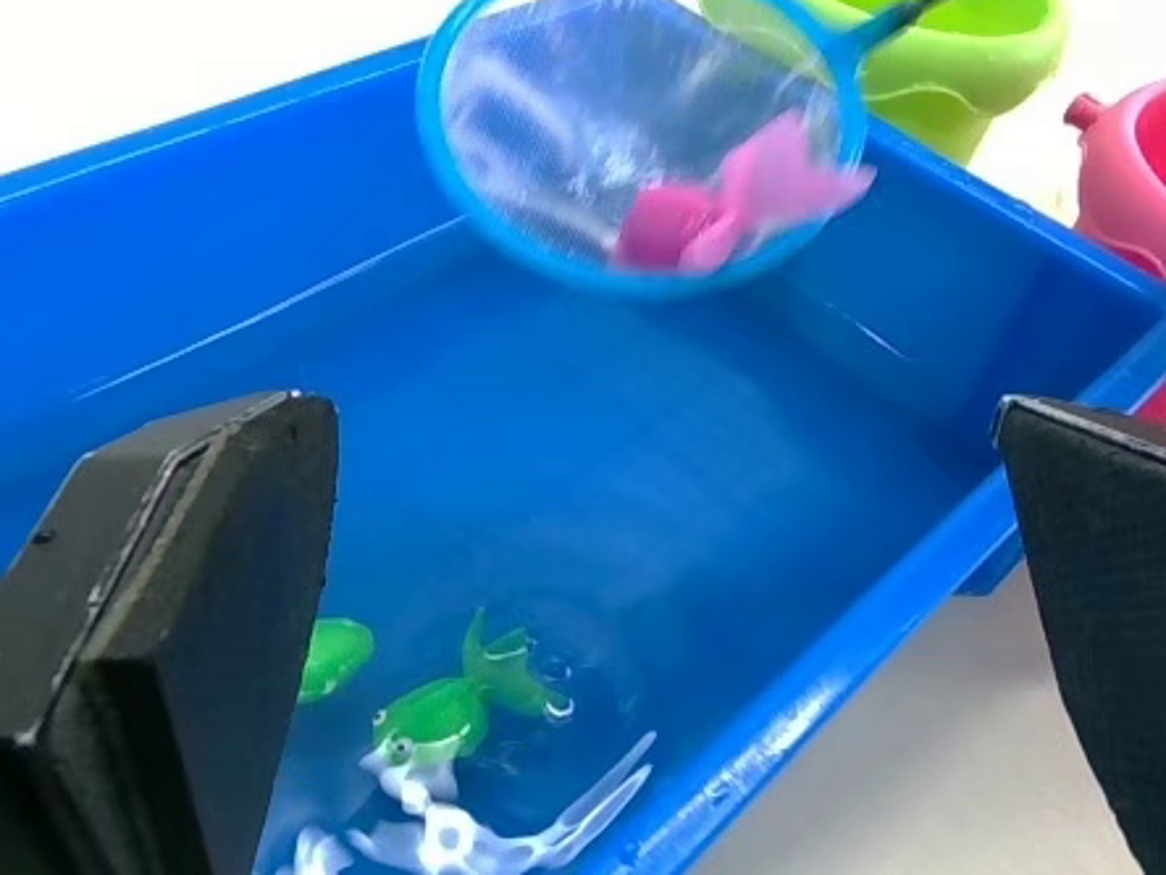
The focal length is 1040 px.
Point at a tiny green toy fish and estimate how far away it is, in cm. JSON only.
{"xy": [437, 723], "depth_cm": 20.3}
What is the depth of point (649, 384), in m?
0.285
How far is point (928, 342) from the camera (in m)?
0.283
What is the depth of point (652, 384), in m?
0.285
